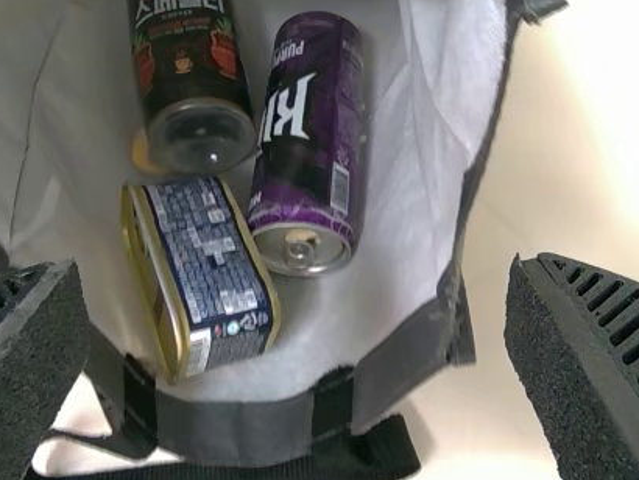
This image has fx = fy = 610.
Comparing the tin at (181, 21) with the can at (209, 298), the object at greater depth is the tin.
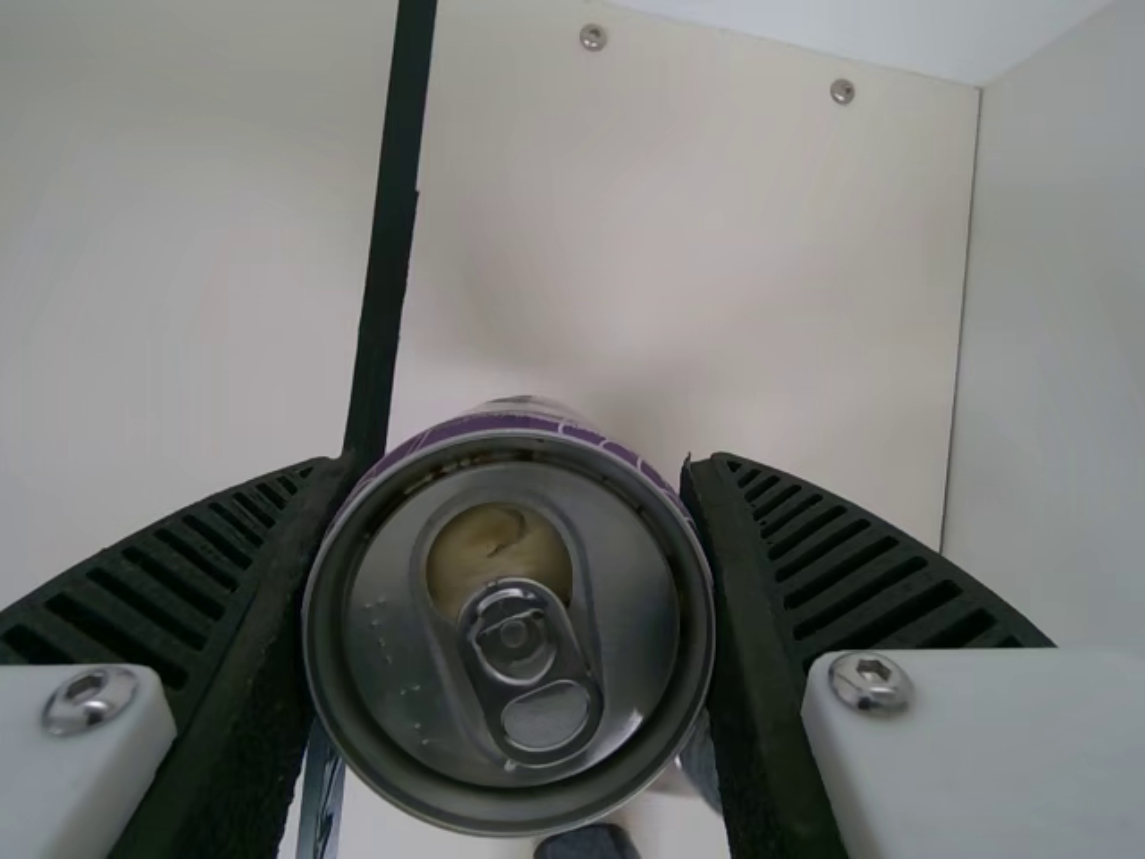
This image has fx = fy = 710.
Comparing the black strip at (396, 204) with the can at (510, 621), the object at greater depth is the black strip.
